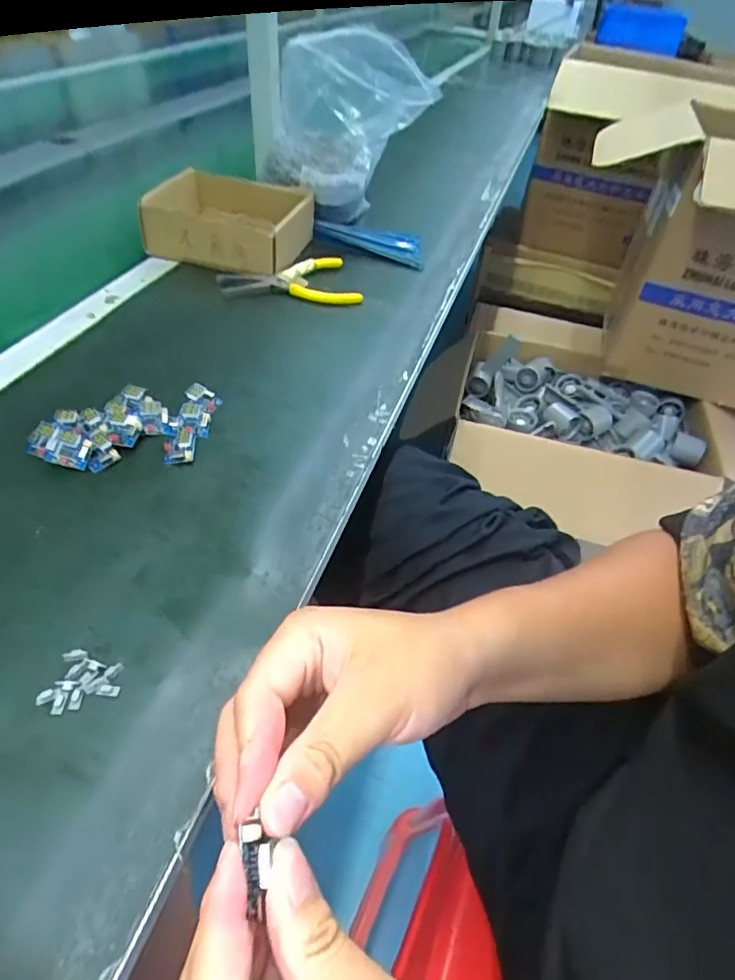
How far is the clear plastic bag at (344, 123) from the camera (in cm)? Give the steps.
Opposite edges: (379, 30), (278, 182)
Actual size across the line of sight ≈ 21.5 cm
Size in pixels = √((379 - 278)² + (182 - 30)²) = 182 px
Focal length ≈ 540 px
Distance from the camera = focal length × actual size / size in pixels = 540 × 21.5 / 182 = 63.8 cm
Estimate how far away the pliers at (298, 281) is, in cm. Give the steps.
Opposite edges: (222, 293), (361, 293)
Actual size across the line of sight ≈ 15.1 cm
Size in pixels = 361 - 222 = 139 px
Distance from the camera = focal length × actual size / size in pixels = 540 × 15.1 / 139 = 58.7 cm
